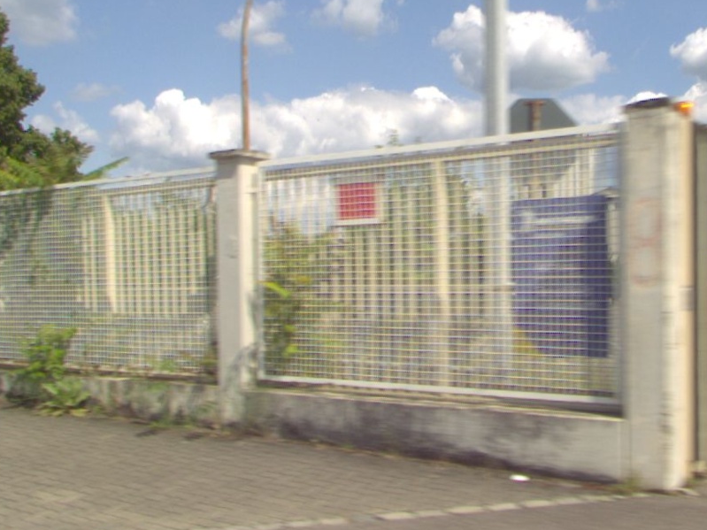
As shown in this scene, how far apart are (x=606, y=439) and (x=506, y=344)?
137 cm

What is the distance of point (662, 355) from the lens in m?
5.59

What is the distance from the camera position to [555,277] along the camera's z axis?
649 cm

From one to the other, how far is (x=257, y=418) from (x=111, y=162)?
3768 mm

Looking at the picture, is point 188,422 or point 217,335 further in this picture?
point 217,335

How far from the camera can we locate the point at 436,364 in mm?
7640

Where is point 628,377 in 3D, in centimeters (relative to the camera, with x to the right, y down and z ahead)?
(194, 76, 594)

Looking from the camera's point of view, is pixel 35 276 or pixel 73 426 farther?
pixel 35 276

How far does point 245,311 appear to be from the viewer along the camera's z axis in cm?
792

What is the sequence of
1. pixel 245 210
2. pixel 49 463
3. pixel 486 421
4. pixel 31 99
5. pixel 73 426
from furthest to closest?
pixel 31 99 > pixel 73 426 > pixel 245 210 > pixel 49 463 > pixel 486 421

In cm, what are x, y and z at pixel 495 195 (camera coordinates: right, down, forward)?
(125, -58, 756)

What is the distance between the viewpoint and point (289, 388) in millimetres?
7778

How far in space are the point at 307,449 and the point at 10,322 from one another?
17.0 feet

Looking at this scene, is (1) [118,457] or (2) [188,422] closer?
(1) [118,457]

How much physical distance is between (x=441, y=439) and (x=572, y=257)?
1.67m

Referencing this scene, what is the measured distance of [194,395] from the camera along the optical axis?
8271 millimetres

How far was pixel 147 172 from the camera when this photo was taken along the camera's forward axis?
8708 mm

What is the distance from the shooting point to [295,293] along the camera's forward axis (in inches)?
305

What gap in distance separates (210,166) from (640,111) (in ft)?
13.7

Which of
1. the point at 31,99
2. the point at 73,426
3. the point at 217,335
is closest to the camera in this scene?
the point at 73,426

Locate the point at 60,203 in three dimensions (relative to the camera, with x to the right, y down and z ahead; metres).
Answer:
(-3.16, -0.64, 9.76)

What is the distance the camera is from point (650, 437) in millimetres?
5626

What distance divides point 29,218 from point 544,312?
21.4 ft
